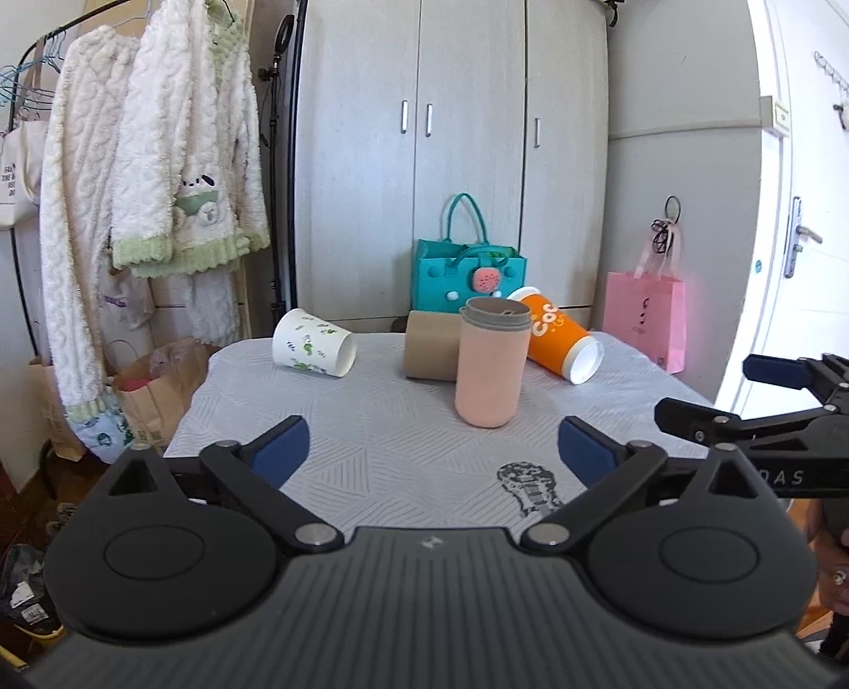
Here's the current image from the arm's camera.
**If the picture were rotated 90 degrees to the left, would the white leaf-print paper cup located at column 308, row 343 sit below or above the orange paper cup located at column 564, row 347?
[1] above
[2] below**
[2]

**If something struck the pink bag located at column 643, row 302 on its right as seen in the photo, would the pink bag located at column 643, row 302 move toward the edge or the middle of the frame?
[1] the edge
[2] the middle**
[2]

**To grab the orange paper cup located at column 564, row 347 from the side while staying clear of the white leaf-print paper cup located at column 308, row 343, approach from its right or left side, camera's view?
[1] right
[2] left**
[1]

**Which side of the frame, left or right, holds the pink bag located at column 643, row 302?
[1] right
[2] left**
[1]

